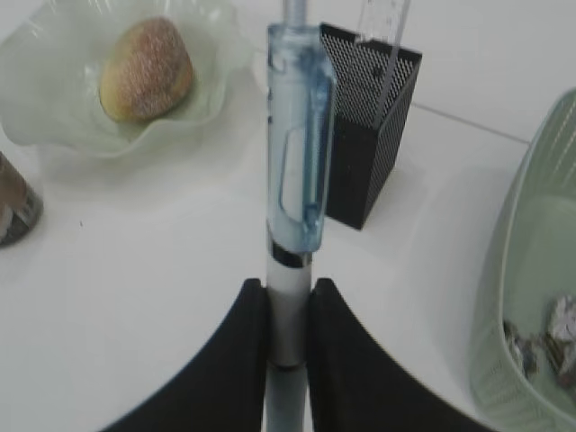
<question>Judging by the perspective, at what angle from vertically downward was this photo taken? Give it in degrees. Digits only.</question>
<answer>32</answer>
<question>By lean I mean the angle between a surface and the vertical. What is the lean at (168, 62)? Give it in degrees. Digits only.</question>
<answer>20</answer>
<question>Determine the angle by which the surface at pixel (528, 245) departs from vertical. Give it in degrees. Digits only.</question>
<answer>84</answer>
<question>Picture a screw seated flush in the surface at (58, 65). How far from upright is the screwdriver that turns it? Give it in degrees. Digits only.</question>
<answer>53</answer>
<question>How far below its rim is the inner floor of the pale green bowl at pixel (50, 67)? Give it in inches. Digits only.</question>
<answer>2.0</answer>
